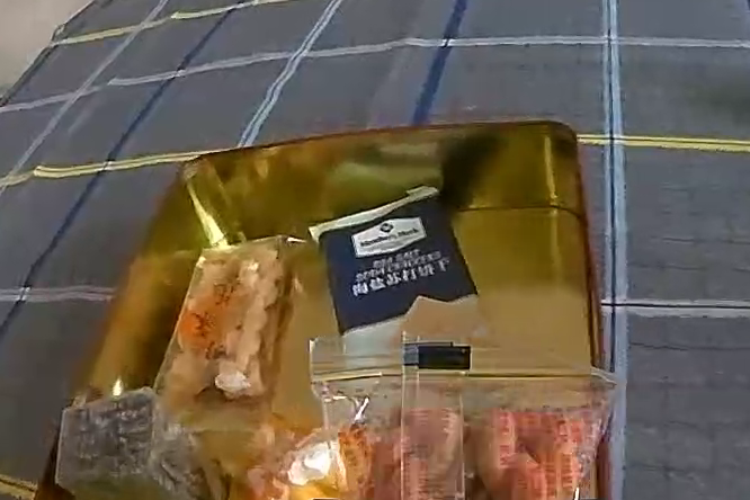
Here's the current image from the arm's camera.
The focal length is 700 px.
Tell me which way the gold tin at (544,211) should move sideways to be centred in the frame. Return JSON.
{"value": "left"}
Given the location of the grey block at (133,464), what camera-frame translation (left/right, up/down, forward/back) would bring the gold tin at (544,211) to it? In m, please. Count right and down and forward as positive. Return JSON.
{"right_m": -0.132, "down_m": 0.092, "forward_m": -0.109}
Quick one: the dark blue packet narrower than 0.02 m? Return JSON.
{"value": false}
To reach the gold tin at (544,211), does the dark blue packet need to go left or right, judging by the image? Return JSON.
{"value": "right"}
